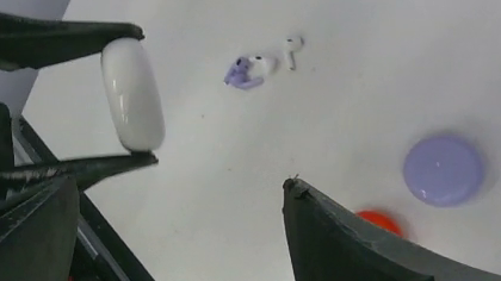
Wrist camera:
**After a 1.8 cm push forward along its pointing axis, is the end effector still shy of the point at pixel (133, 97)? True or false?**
true

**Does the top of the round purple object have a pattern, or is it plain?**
Plain, solid purple

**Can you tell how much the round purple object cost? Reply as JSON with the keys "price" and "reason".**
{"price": null, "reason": "The price can't be told from the photo."}

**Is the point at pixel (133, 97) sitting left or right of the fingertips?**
left

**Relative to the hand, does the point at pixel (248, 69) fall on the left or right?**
right

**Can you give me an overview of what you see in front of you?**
I'm looking down at a pale surface, with a smooth white rounded object between two dark fingers on the left. Further back lie a few small white and purple items, and a round purple object sits on the right. A round red object is partly hidden behind a dark shape at the bottom.

